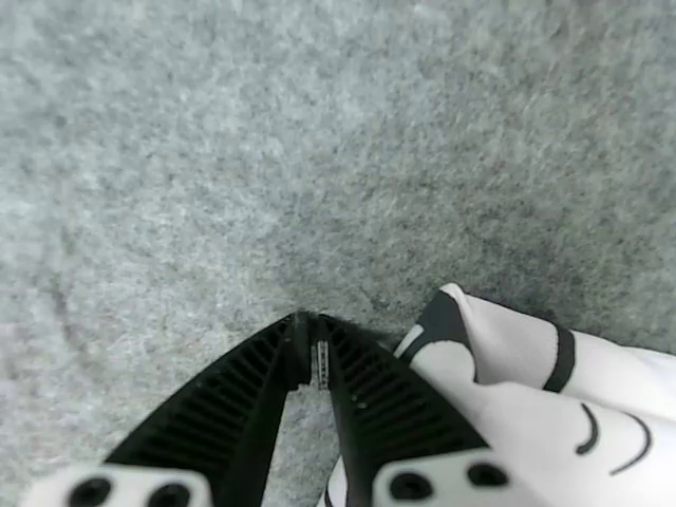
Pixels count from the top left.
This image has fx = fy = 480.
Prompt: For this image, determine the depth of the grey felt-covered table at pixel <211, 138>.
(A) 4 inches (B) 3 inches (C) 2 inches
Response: A

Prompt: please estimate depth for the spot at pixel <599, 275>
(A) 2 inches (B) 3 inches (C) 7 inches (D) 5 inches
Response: D

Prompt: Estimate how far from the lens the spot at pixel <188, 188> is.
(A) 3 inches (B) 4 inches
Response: B

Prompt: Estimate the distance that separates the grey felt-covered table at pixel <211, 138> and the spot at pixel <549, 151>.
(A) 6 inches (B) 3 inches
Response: B

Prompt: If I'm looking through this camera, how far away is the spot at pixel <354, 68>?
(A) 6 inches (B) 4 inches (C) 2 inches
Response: B

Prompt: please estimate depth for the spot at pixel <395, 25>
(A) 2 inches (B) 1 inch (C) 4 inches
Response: C

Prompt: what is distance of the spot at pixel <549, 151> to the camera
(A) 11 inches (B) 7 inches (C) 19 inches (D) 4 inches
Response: D

